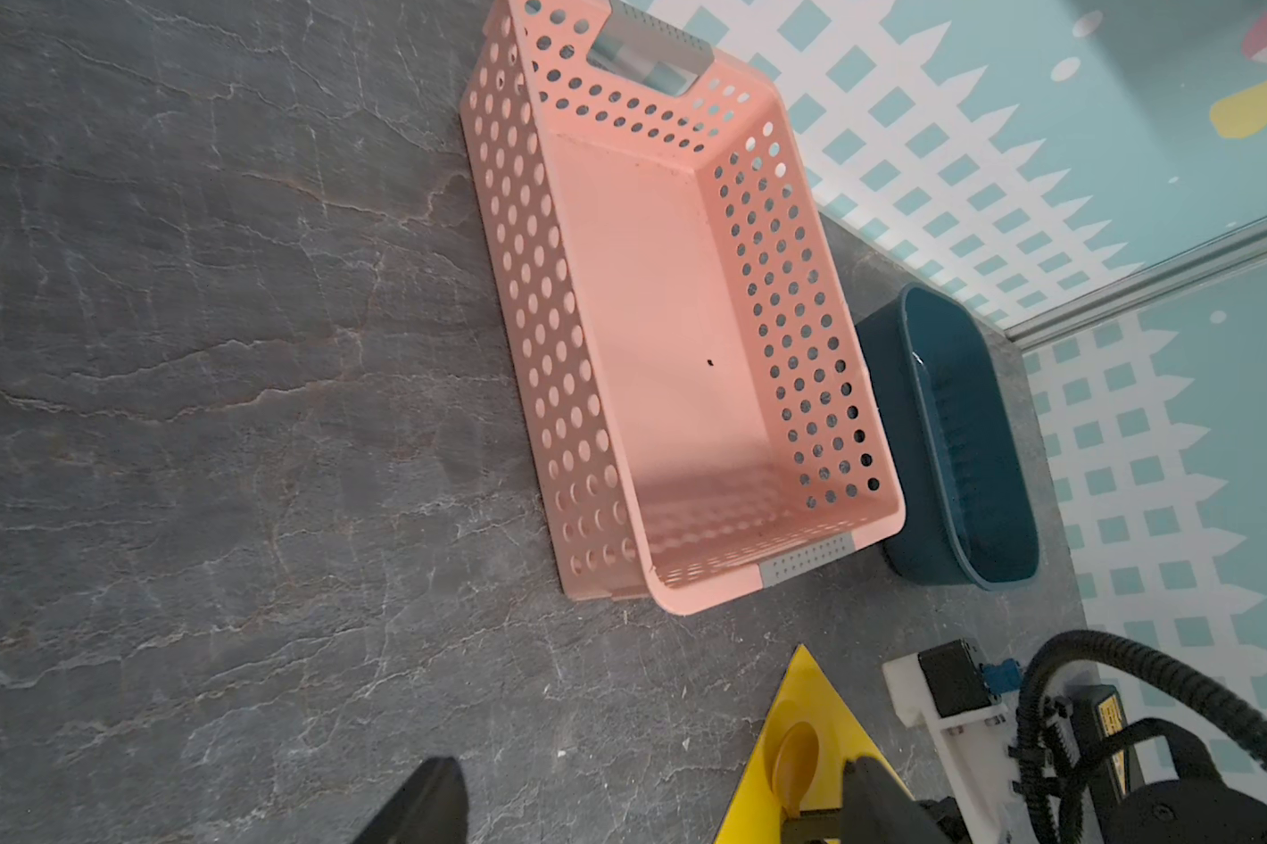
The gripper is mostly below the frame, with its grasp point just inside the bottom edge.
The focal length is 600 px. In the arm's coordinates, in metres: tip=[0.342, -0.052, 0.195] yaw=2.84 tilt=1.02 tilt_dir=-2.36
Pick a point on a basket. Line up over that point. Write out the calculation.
Basket: pixel (688, 364)
Going straight down, the gripper lands at: (351, 750)
Offset right in the picture ≈ 0.173 m
Offset up in the picture ≈ 0.215 m
Picture right, in the arm's axes = (cos(yaw), sin(yaw)) = (cos(2.84), sin(2.84)) = (-0.955, 0.297)
Picture up, in the arm's axes = (-sin(yaw), cos(yaw)) = (-0.297, -0.955)
Move = offset right * picture right + offset up * picture up = 0.173 * (-0.955, 0.297) + 0.215 * (-0.297, -0.955) = (-0.229, -0.154) m
Target = tip + move = (0.342, -0.052) + (-0.229, -0.154) = (0.113, -0.206) m
Length of the move = sqrt((-0.229)^2 + (-0.154)^2) = 0.276 m
Lined up before the move (within 0.02 m)? 0.276 >= 0.02, so no
